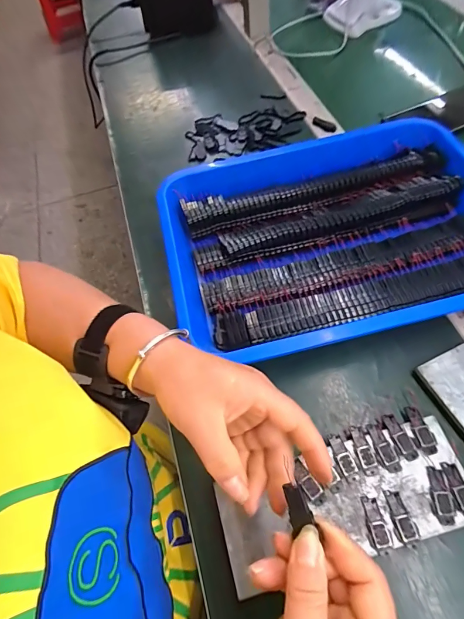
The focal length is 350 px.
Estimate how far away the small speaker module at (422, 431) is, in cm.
29.3
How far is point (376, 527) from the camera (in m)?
0.26
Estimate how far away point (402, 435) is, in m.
0.29
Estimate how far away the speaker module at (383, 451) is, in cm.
28.8
